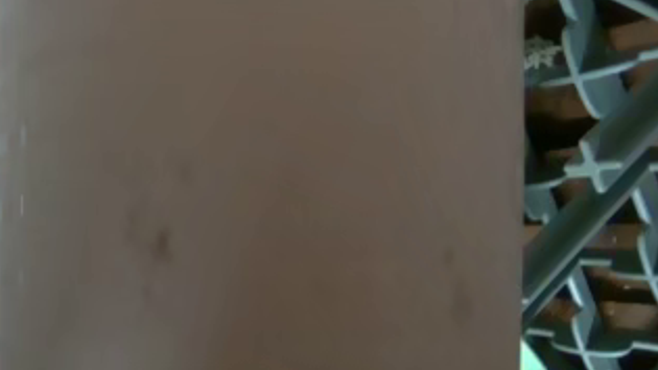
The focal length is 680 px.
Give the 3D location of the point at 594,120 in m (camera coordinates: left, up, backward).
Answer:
(-0.093, 0.023, -0.254)

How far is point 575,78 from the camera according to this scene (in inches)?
8.78

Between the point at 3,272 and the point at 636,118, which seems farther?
the point at 636,118

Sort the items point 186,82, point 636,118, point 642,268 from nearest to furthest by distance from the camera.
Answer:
1. point 186,82
2. point 636,118
3. point 642,268

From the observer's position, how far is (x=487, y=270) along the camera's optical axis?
7.7 centimetres

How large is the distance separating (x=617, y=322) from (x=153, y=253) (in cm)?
25.9

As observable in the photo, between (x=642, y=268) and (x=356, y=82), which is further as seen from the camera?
(x=642, y=268)

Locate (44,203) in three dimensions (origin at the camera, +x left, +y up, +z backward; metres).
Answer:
(0.029, -0.002, -0.067)

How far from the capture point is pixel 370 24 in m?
0.07

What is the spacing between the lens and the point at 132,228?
6.4 cm

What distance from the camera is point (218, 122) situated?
2.52 inches

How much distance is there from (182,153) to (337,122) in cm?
1.5

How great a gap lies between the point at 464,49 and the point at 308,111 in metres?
0.02

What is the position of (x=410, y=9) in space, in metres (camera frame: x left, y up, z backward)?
(-0.008, 0.018, -0.070)

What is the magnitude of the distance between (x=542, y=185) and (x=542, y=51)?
0.05 m

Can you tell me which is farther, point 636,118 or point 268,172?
point 636,118

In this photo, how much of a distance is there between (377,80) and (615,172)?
0.10 meters

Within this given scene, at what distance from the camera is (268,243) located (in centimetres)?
6.5

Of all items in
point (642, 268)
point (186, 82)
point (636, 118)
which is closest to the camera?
point (186, 82)

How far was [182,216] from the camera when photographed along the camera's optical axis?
0.06 metres

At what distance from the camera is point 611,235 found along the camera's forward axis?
0.26 m

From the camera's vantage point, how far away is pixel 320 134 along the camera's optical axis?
66 millimetres

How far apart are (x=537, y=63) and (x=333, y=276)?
20.4cm
